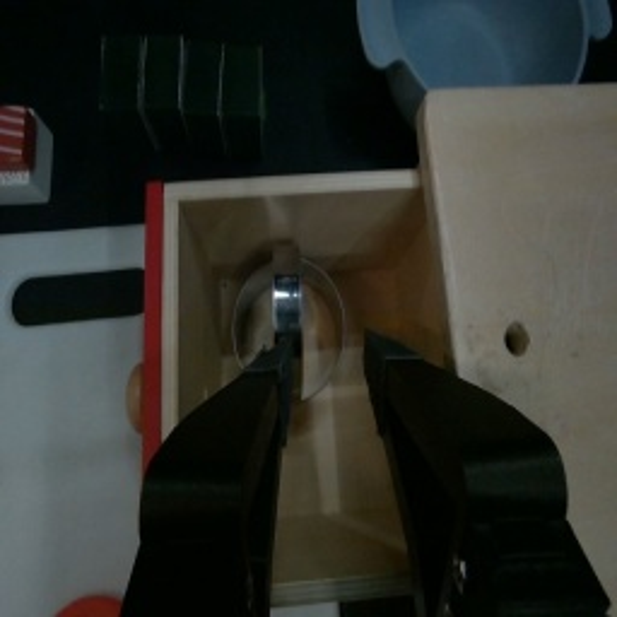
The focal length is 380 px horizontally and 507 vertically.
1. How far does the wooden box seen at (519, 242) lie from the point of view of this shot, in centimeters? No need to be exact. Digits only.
13
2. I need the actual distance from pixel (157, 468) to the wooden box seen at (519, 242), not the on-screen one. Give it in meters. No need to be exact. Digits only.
0.12
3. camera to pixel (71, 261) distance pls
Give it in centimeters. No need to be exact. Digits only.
22
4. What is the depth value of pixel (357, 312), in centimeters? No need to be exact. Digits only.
22
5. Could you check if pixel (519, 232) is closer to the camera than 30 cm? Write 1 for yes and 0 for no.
1
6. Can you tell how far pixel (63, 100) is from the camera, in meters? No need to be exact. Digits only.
0.24
